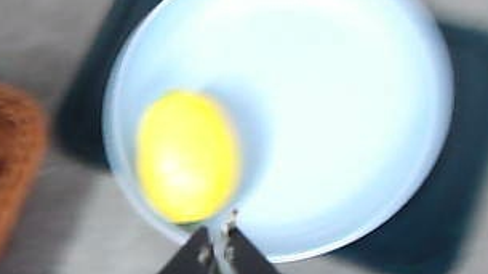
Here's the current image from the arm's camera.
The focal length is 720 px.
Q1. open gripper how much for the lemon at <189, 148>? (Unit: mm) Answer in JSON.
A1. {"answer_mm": 57}

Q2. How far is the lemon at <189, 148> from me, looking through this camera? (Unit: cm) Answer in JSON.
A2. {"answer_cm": 39.0}

